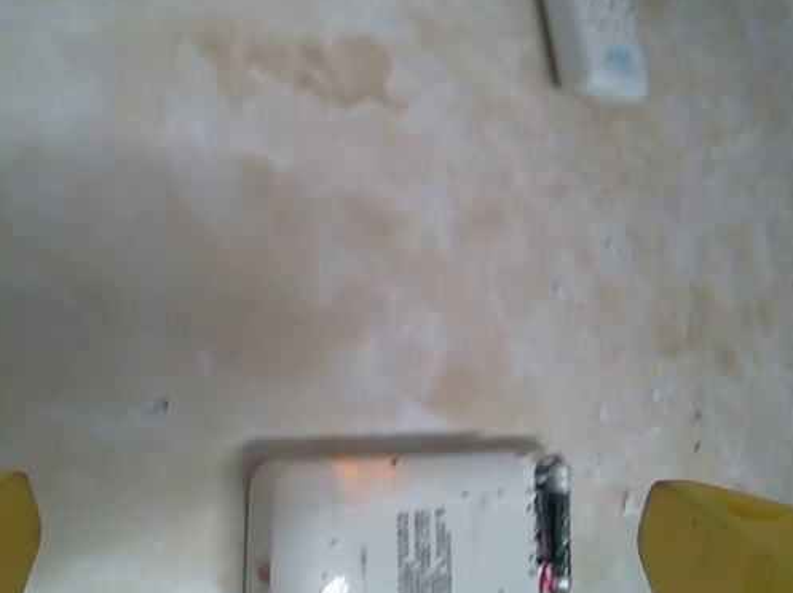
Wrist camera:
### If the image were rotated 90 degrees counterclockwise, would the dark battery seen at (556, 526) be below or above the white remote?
Above.

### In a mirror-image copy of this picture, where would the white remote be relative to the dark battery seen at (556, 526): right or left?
Right.

